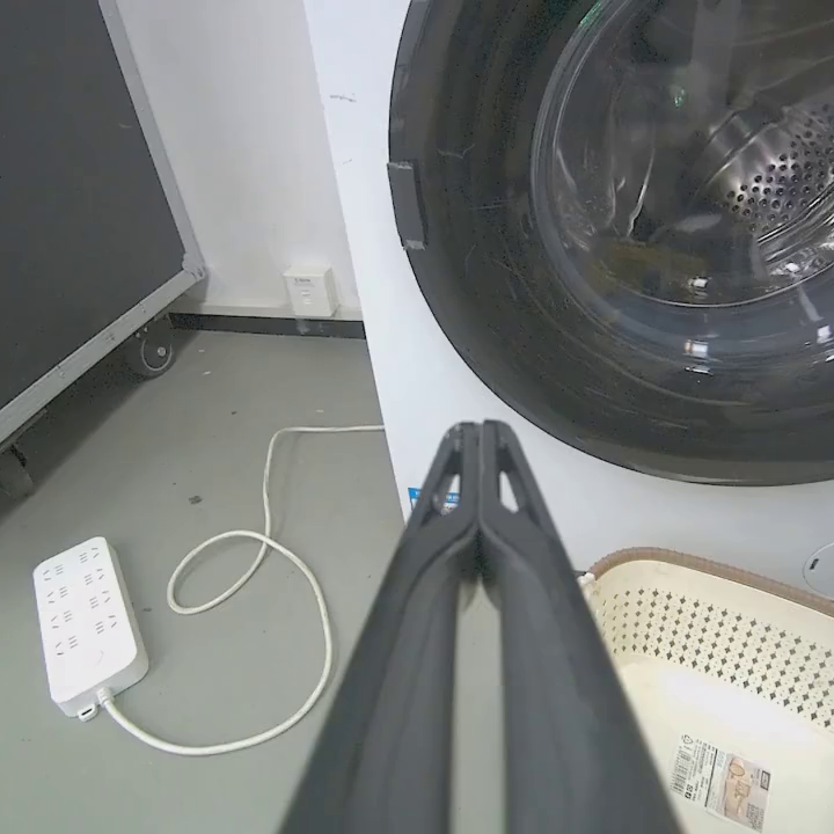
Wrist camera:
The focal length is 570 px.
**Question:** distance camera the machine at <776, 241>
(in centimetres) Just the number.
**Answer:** 43.6

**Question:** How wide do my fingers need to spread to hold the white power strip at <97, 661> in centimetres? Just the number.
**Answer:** 10.6

